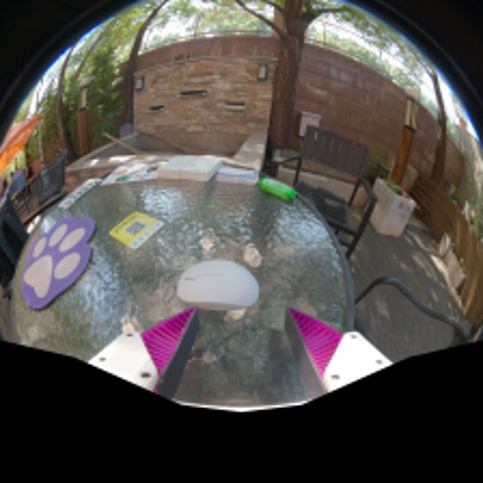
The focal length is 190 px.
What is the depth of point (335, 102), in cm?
219.9
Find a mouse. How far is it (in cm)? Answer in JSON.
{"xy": [218, 283], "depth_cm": 20.4}
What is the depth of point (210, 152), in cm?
303.0
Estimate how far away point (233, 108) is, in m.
2.465
